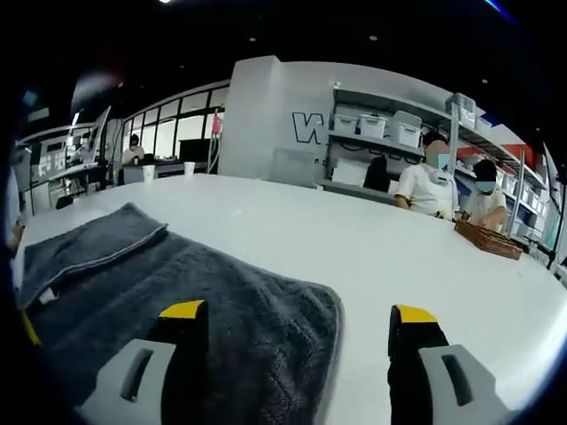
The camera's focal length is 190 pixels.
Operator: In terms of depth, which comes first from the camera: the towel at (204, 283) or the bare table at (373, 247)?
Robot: the towel
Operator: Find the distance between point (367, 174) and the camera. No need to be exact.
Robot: around 7 feet
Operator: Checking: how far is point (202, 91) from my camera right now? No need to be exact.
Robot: around 10 feet
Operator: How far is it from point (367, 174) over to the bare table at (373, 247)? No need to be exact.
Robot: around 7 feet
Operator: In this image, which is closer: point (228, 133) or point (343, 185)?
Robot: point (343, 185)
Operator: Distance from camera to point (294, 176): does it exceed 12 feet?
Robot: no
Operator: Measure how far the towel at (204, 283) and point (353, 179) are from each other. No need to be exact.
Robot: around 7 feet
